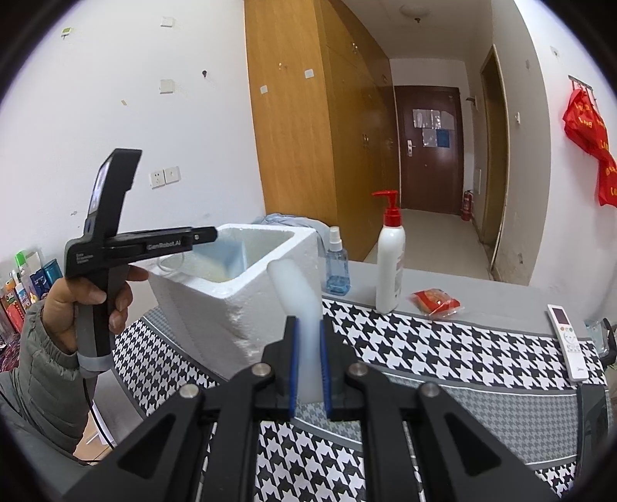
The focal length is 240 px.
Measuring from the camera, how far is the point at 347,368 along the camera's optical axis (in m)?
0.08

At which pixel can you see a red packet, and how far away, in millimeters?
(435, 301), 352 millimeters

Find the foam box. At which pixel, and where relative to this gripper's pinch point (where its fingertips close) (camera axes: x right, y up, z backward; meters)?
(246, 293), offset (-0.055, 0.010, -0.072)

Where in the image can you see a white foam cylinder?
(297, 304)

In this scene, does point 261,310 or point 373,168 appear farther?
point 373,168

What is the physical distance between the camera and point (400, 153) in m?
3.21

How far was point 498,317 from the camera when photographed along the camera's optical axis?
309mm

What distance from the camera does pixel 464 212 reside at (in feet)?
9.47

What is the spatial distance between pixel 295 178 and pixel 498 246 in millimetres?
1769

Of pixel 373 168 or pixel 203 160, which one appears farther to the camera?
pixel 373 168

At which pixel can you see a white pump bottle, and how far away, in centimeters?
[390,254], 33.3 centimeters

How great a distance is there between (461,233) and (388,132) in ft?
5.17

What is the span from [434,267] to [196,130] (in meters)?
2.10

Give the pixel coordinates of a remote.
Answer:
(567, 336)

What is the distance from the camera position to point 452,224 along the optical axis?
282.8cm

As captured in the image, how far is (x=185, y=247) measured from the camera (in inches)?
7.44

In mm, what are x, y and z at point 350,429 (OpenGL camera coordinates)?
(45, -182, -208)

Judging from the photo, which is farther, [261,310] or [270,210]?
[270,210]

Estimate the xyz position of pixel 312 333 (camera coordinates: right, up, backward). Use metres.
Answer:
(0.002, -0.036, -0.119)

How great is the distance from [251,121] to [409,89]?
279.8 centimetres

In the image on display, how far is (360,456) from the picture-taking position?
17.7cm

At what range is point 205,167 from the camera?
3.979 feet

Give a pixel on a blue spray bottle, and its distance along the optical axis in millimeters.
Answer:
[336, 266], 429 millimeters
